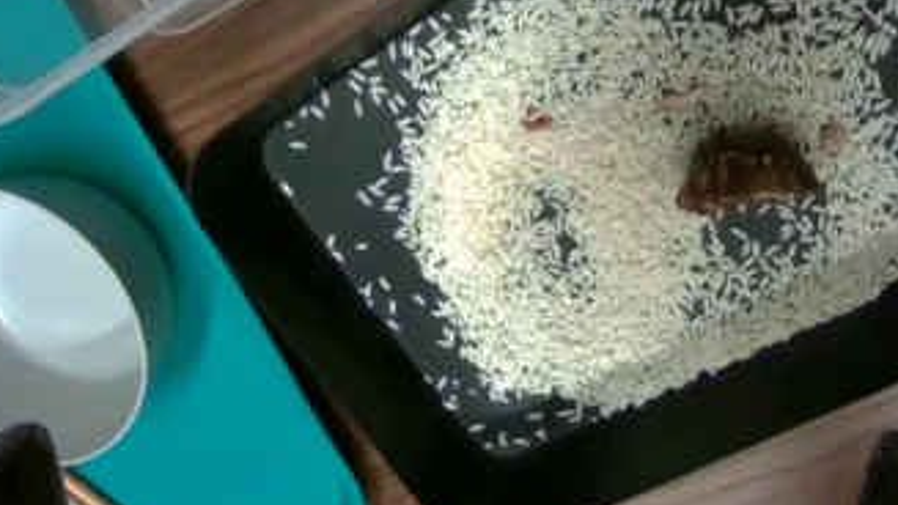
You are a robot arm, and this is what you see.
lateral gap to the bowl at column 15, row 267: left by 19.0 centimetres
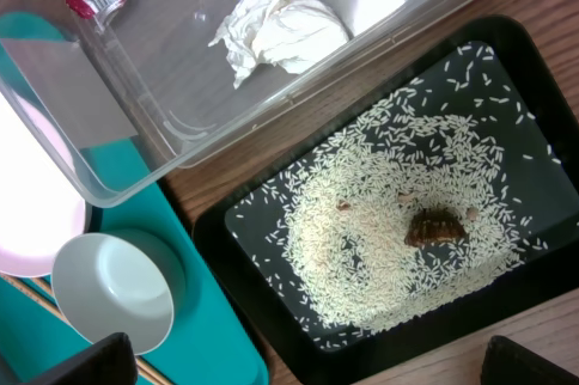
lateral gap to the bowl at column 116, row 269: left by 18.9 centimetres
